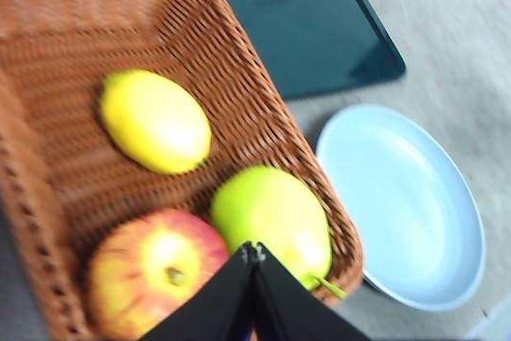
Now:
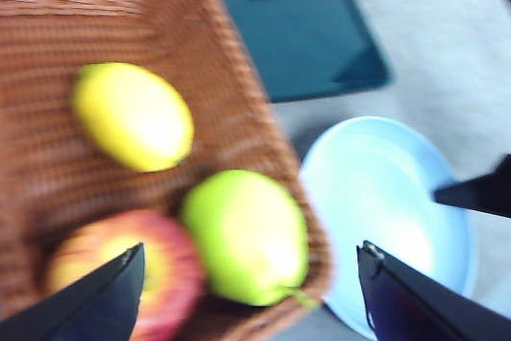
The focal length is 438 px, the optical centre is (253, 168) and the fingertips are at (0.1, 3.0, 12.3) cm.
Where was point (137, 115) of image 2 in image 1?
[160, 119]
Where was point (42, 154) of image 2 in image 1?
[72, 162]
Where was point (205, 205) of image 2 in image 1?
[233, 202]
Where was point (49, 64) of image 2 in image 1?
[72, 76]
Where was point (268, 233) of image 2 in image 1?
[295, 227]
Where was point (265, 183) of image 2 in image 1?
[289, 179]
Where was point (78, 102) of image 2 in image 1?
[104, 110]
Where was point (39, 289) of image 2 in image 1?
[79, 288]
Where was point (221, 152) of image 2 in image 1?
[241, 151]
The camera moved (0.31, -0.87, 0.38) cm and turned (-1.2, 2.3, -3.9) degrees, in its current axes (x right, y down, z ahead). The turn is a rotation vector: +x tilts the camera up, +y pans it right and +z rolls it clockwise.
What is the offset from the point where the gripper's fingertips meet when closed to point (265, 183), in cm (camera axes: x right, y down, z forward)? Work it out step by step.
Same point in image 1: (289, 179)
Lens distortion: small, but there's too little parallax to triangulate reliably
Depth ≈ 27.2 cm
Right of the camera = (x − centre x) × depth ÷ focal length = (265 − 253) × 27.2 ÷ 438 = 0.7 cm
Down from the camera = (y − centre y) × depth ÷ focal length = (183 − 168) × 27.2 ÷ 438 = 0.9 cm
From the fingertips = (right, down, depth) − fingertips = (0.7, 0.9, 27.2) − (0.1, 3.0, 12.3) = (0.6, -2.1, 14.9) cm
If I closed now, would that point be between the fingertips? no
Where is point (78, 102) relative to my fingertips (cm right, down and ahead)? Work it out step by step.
Same point in image 1: (104, 110)
Lens distortion: small
With the camera's turn undone = (104, 110) rotated by (1.2, -2.3, 3.9) degrees = (88, 89)
Parallax in y = 89 − 102 = -13 px
Pixels from centre = 89 − 168 = -79 px
Depth = (focal length × move down − pixels from centre × move ahead) ÷ parallax = (438 × (-0.87) − (-79) × 0.38) ÷ (-13) = (-381.06 − (-30.02)) ÷ (-13) = -351.04 ÷ (-13) = 27.0 cm
Right of the camera = (x − centre x) × depth ÷ focal length = (78 − 253) × 27.0 ÷ 438 = -10.8 cm
Down from the camera = (y − centre y) × depth ÷ focal length = (102 − 168) × 27.0 ÷ 438 = -4.1 cm
From the fingertips = (right, down, depth) − fingertips = (-10.8, -4.1, 27.0) − (0.1, 3.0, 12.3) = (-10.9, -7.1, 14.7) cm
If I closed now, would that point be between the fingertips? no
